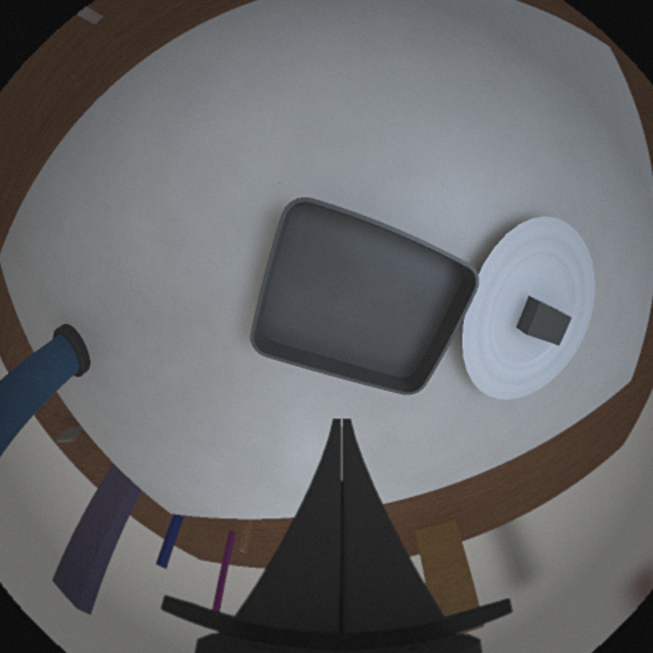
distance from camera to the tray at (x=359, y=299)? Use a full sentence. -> The tray at (x=359, y=299) has a depth from the camera of 240 mm.
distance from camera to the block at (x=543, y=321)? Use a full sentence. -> The block at (x=543, y=321) has a depth from the camera of 221 mm.
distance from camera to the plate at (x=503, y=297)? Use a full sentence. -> The plate at (x=503, y=297) has a depth from the camera of 234 mm.
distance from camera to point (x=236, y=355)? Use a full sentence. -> Point (x=236, y=355) has a depth from the camera of 270 mm.
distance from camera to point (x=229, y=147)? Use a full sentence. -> Point (x=229, y=147) has a depth from the camera of 184 mm.
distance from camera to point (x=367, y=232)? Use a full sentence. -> Point (x=367, y=232) has a depth from the camera of 215 mm.
